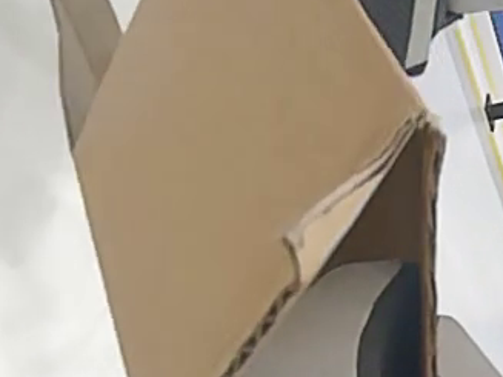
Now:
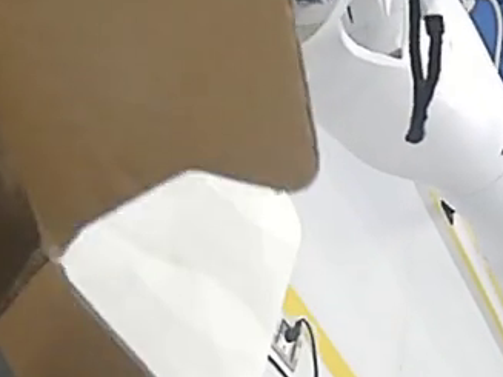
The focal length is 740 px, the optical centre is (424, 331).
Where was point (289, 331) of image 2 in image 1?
hidden
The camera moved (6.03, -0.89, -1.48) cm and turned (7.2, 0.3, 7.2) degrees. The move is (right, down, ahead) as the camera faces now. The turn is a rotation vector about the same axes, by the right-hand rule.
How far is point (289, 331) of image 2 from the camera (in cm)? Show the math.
Match in image 1: hidden, so can't triangulate
Depth ≈ 192.6 cm
